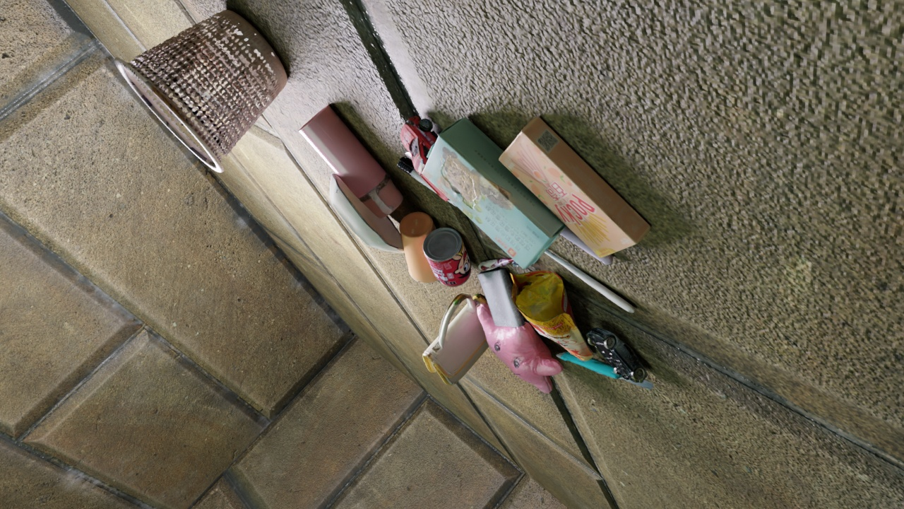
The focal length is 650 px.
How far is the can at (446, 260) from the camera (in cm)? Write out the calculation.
Edge pixels: (435, 229), (461, 285)
Actual size parallel to the image plane ≈ 10.3 cm
Apparent size = √((461 - 435)² + (285 - 229)²) = 62 px
Distance = focal length × actual size / apparent size = 650 × 10.3 / 62 = 108.0 cm
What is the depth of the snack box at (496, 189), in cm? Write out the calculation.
Edge pixels: (437, 137), (548, 248)
Actual size parallel to the image plane ≈ 18.0 cm
Apparent size = √((548 - 437)² + (248 - 137)²) = 157 px
Distance = focal length × actual size / apparent size = 650 × 18.0 / 157 = 74.5 cm
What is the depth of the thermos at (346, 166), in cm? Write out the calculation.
Edge pixels: (313, 117), (393, 212)
Actual size parallel to the image plane ≈ 20.4 cm
Apparent size = √((393 - 313)² + (212 - 117)²) = 124 px
Distance = focal length × actual size / apparent size = 650 × 20.4 / 124 = 106.9 cm
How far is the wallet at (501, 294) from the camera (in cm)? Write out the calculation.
Edge pixels: (492, 269), (510, 327)
Actual size parallel to the image plane ≈ 10.0 cm
Apparent size = √((510 - 492)² + (327 - 269)²) = 61 px
Distance = focal length × actual size / apparent size = 650 × 10.0 / 61 = 106.6 cm
